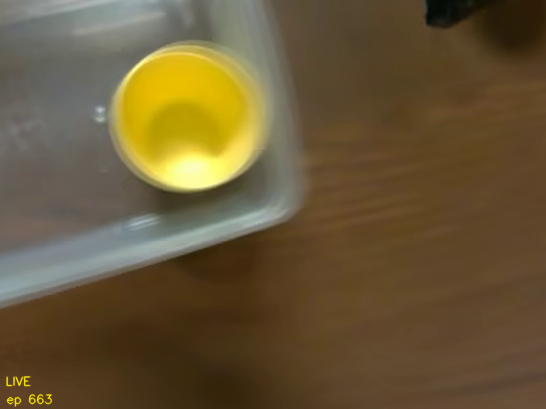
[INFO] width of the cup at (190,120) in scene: 81 millimetres
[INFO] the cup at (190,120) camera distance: 270 millimetres
